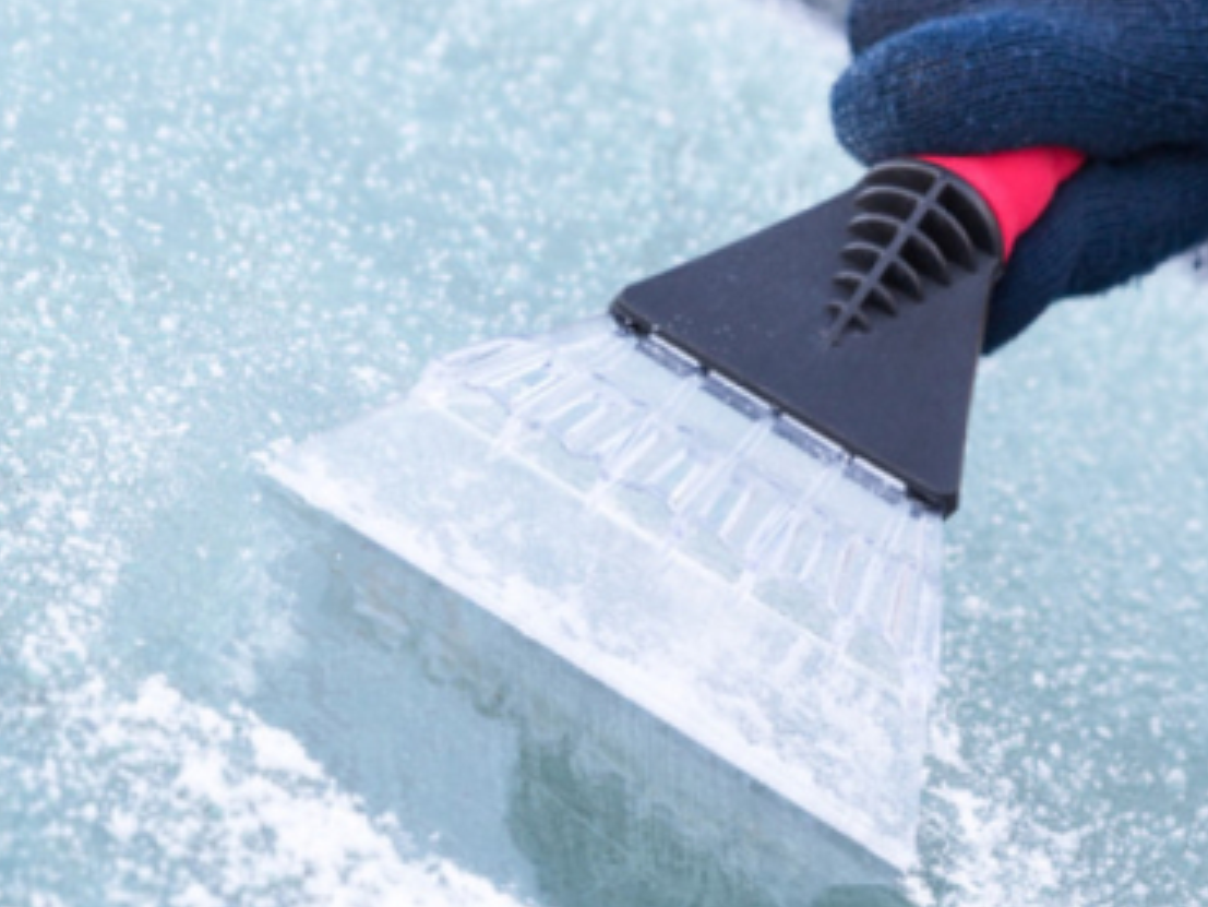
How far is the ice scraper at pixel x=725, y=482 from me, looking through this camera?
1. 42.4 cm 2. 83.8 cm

1

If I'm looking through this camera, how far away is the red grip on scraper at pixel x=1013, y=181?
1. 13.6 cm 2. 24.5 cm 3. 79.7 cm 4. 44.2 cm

4

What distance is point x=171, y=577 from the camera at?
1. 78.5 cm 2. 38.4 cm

2

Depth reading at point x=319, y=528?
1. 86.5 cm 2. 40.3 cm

2

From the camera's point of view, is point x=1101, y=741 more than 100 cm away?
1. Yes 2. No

2

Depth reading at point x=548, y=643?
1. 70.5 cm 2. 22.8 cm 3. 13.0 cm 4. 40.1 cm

4

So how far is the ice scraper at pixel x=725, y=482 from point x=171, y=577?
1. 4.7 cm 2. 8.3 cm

2

